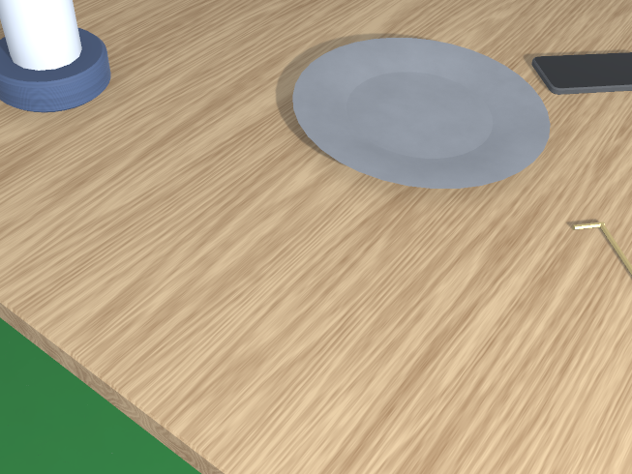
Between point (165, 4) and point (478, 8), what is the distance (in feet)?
1.281

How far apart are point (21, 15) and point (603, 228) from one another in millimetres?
556

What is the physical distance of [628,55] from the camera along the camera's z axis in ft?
2.770

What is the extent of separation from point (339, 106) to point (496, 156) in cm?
16.7

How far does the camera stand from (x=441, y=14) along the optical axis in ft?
2.969

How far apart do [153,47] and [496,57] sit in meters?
0.389

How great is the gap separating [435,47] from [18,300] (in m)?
0.518

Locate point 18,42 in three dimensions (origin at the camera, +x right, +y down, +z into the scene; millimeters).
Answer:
(-278, -182, 690)

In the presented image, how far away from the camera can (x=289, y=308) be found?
0.562 metres

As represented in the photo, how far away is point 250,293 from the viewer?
57.0 cm

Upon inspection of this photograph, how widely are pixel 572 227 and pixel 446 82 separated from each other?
23.4 centimetres

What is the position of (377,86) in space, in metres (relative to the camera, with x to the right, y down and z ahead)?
(0.066, -0.160, 0.777)

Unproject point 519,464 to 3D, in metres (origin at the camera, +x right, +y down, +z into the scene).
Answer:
(0.134, 0.150, 0.478)

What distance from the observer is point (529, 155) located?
0.691m

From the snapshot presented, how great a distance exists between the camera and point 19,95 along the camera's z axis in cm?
70.2

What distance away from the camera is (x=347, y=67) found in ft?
2.587

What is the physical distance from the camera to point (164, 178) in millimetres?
660

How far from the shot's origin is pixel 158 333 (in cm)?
53.9
